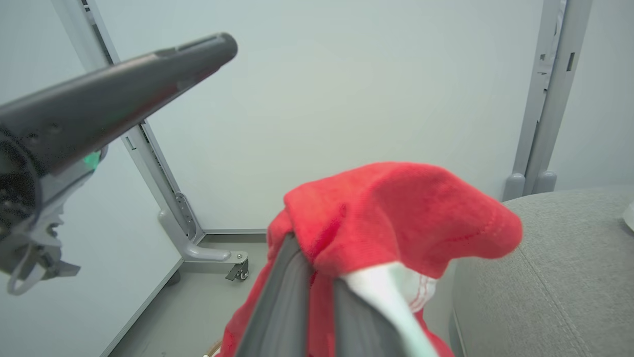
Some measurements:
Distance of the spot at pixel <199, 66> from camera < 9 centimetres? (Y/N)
N
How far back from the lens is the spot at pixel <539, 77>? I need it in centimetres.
roughly 50 centimetres
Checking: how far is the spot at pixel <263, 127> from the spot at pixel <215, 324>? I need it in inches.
roughly 21 inches
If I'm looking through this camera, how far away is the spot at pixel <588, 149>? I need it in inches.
roughly 21 inches
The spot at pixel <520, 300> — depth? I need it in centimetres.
roughly 27 centimetres
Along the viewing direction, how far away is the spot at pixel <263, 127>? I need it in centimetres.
roughly 65 centimetres
